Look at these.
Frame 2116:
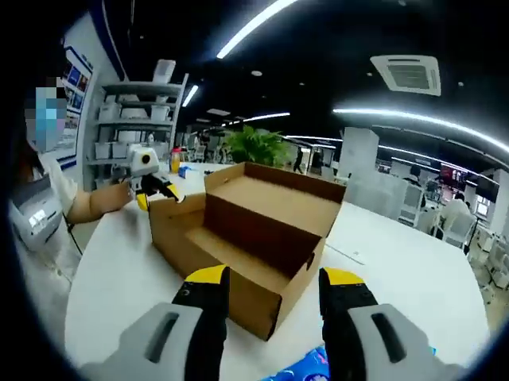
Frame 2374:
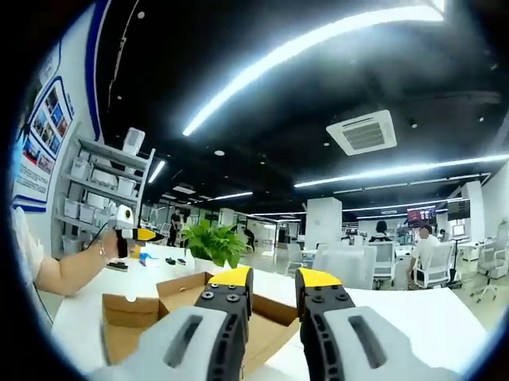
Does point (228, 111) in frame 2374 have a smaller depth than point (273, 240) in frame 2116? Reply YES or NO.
NO
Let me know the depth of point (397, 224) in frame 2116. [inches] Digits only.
27.1
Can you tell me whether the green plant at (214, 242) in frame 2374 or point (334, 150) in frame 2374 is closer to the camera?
green plant at (214, 242) in frame 2374
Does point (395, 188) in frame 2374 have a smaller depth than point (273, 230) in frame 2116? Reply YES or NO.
NO
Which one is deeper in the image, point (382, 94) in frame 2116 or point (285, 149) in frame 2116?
point (382, 94) in frame 2116
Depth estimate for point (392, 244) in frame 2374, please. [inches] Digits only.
67.1
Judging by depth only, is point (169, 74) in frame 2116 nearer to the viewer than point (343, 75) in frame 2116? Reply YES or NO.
YES
